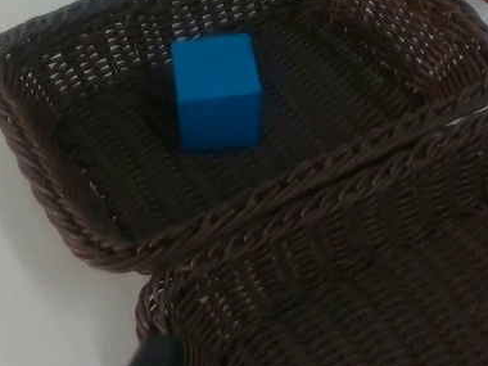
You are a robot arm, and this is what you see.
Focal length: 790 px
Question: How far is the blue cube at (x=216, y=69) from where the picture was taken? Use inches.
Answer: That's 18.6 in.

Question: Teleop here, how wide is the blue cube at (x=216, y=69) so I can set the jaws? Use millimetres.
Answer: I'd estimate 50 mm.

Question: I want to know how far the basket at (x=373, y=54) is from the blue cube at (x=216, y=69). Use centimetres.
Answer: Straight line: 13.7 cm.

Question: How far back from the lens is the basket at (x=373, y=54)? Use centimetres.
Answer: 55.1 cm or so.

